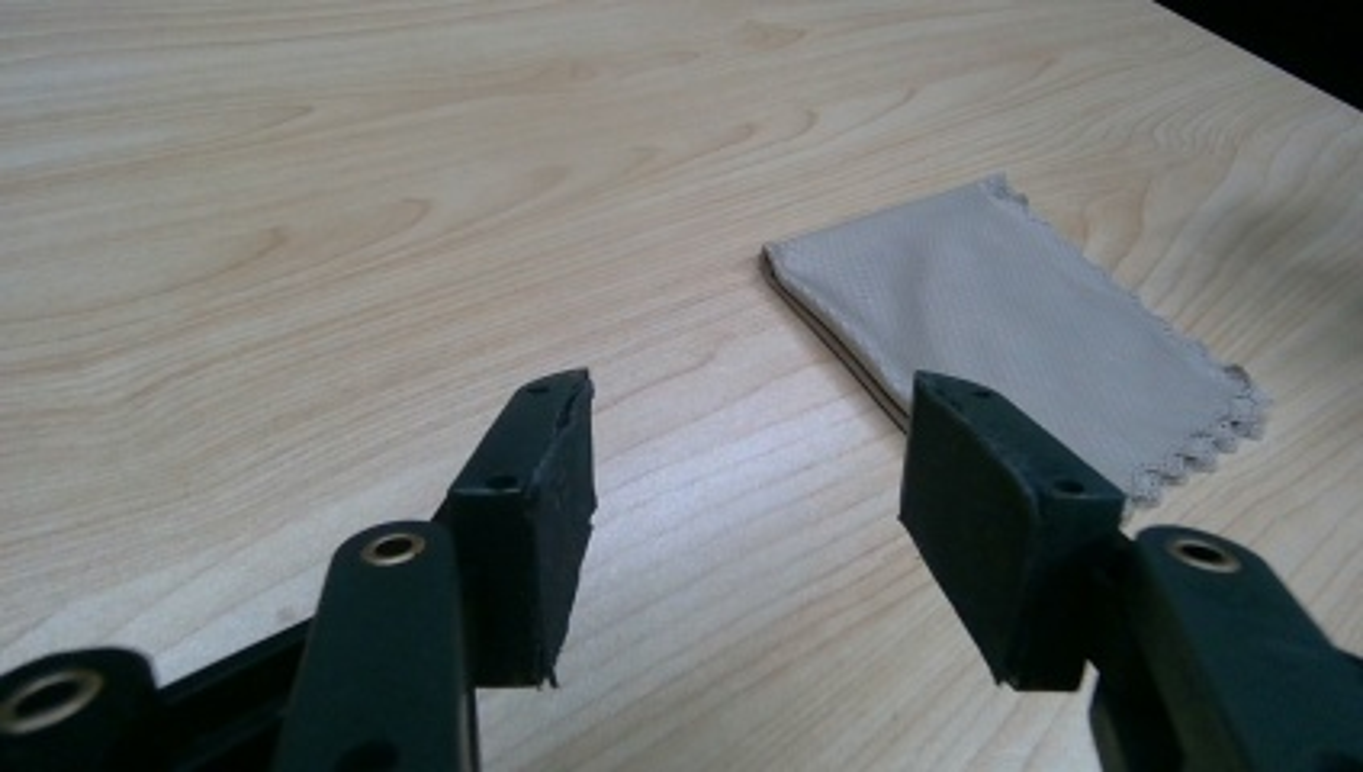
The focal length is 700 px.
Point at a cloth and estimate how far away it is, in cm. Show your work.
Pixel: (1027, 329)
Endpoints: (850, 222), (1178, 481)
Apparent size = √((1178 - 850)² + (481 - 222)²) = 418 px
Actual size ≈ 12.7 cm
Depth = focal length × actual size / apparent size = 700 × 12.7 / 418 = 21.3 cm
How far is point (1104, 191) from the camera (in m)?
0.298
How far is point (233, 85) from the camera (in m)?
0.244
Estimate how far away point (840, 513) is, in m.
0.176
